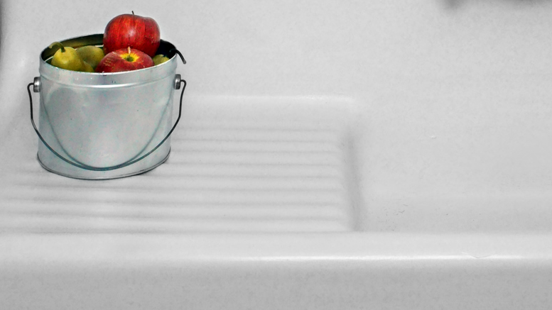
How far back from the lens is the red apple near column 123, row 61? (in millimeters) 1312 mm or so.
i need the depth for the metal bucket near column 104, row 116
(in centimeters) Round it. The camera is 130 cm from the metal bucket near column 104, row 116.
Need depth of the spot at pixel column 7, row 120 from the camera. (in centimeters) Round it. The depth is 145 cm.
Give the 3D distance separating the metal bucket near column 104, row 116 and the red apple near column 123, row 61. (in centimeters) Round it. Estimated: 7 cm.
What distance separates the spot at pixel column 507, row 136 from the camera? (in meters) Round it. That's 1.51 m.
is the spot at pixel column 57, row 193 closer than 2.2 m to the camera yes
